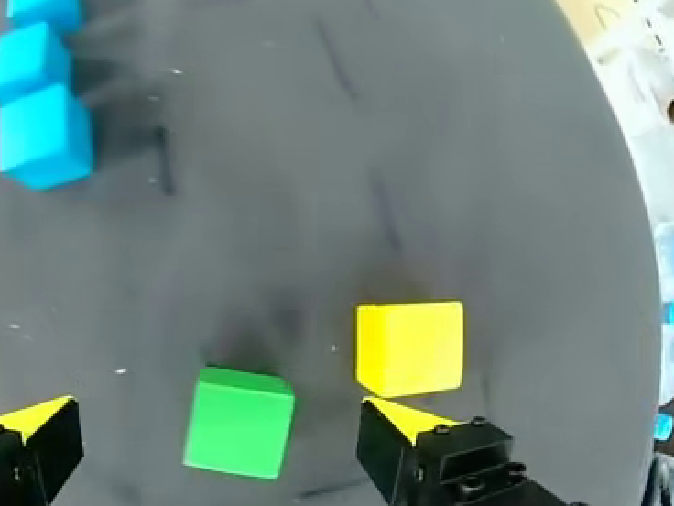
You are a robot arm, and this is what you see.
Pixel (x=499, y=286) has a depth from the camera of 0.169 metres.
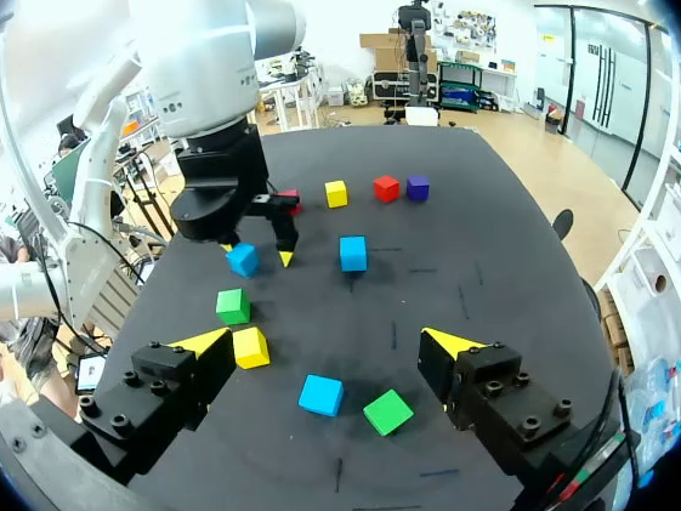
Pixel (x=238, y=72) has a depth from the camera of 0.147 metres.
